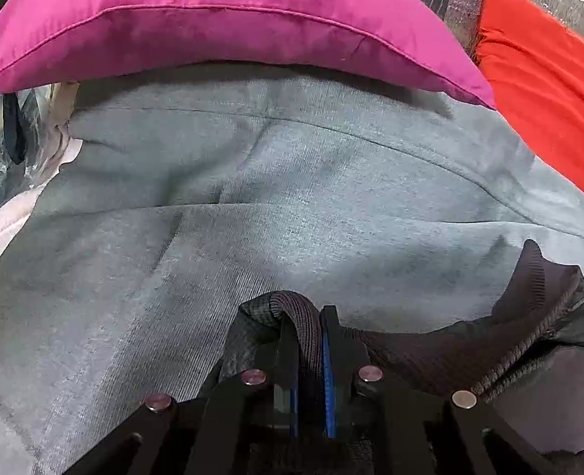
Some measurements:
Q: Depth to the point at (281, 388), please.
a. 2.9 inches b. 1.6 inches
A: a
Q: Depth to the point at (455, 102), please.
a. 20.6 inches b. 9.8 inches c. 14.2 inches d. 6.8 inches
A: b
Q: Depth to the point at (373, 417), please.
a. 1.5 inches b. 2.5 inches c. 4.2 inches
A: b
